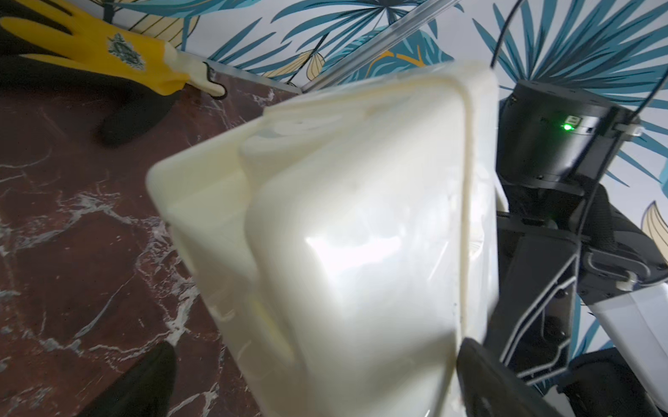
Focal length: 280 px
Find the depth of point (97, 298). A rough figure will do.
22 cm
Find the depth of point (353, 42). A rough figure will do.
68 cm
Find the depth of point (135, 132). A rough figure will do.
27 cm
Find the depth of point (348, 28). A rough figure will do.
61 cm
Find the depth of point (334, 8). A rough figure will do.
52 cm
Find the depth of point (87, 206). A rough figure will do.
23 cm
